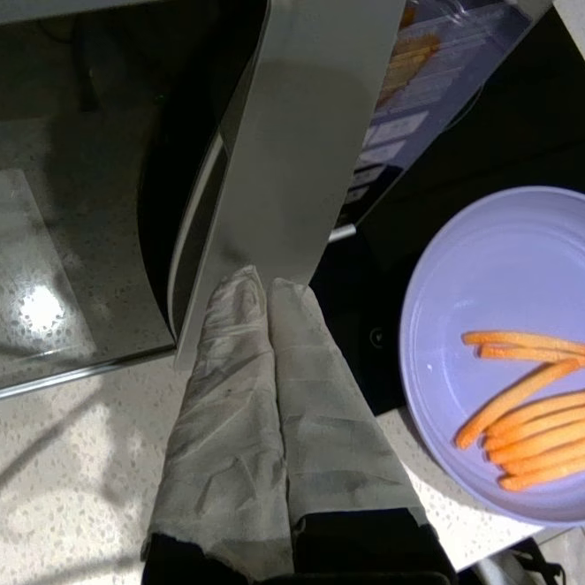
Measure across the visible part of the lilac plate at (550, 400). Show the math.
Real span ≈ 20.0 cm
Edges: (550, 187), (550, 524)
Span in the image = 524 - 187 = 337 px
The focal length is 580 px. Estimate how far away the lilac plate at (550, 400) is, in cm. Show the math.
Distance = focal length · real span / span in the image = 580 · 20.0 / 337 = 34.4 cm
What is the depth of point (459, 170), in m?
0.394
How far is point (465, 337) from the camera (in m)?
0.350
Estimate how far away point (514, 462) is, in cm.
34.0
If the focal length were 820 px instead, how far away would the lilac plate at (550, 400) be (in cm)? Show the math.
Distance = focal length · real span / span in the image = 820 · 20.0 / 337 = 48.7 cm
